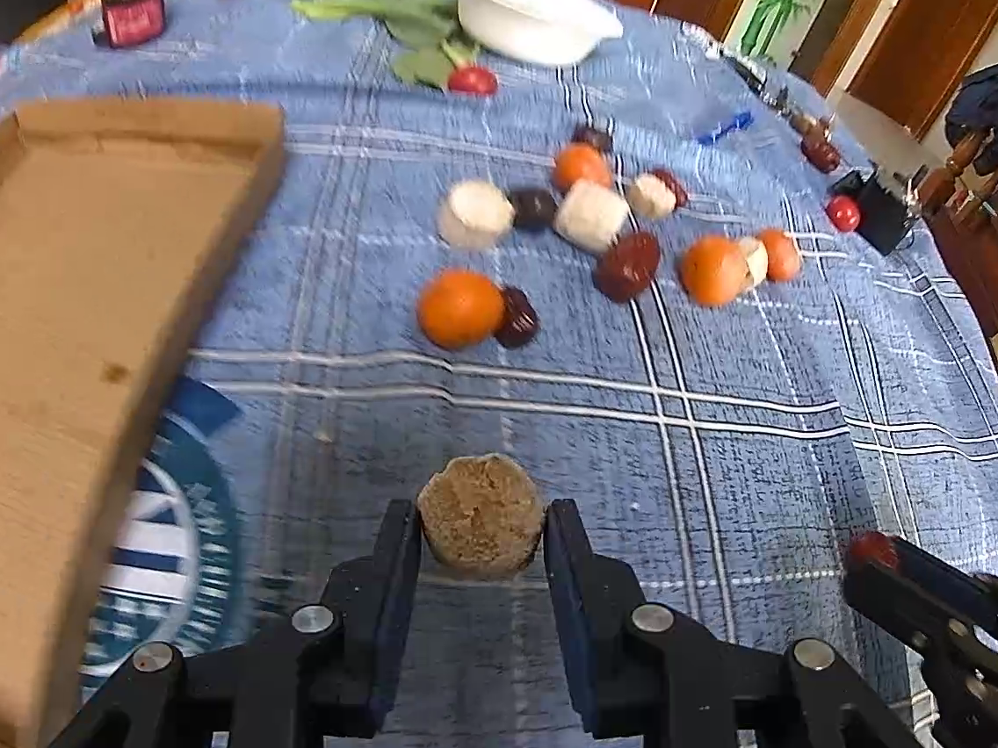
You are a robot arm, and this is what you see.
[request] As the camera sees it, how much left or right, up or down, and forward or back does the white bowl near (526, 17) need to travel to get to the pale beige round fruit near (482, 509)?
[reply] Left by 32 mm; down by 290 mm; back by 222 mm.
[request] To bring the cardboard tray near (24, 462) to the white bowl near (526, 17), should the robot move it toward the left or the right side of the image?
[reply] Right.
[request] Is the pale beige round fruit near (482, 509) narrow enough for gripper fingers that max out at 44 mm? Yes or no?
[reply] Yes.
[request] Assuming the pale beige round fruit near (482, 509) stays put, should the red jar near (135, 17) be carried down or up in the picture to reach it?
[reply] Down.
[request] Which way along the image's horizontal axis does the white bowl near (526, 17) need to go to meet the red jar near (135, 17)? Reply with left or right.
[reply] Left.
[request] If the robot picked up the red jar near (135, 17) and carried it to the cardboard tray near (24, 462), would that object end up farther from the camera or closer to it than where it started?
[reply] Closer.
